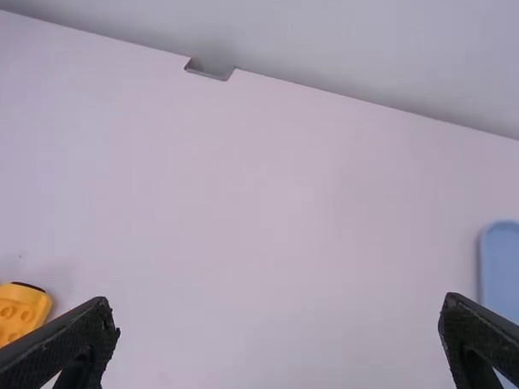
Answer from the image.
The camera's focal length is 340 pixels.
**How far forward until the jaws are level with the paler yellow block seen at (x=26, y=304)?**
0.122 m

**How far left or right should I steer the arm to line up with the paler yellow block seen at (x=26, y=304)?**
Left 0.195 m

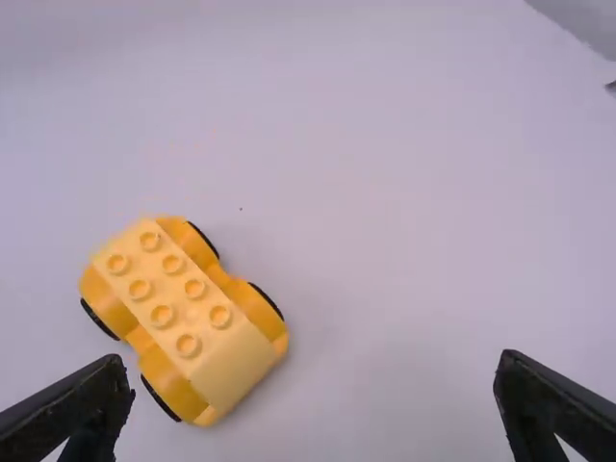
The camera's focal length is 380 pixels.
**How far forward until the jaws are level with the studded yellow block seen at (x=206, y=334)?**
0.045 m

**How far left or right should I steer the arm to line up with the studded yellow block seen at (x=206, y=334)?**
Left 0.041 m

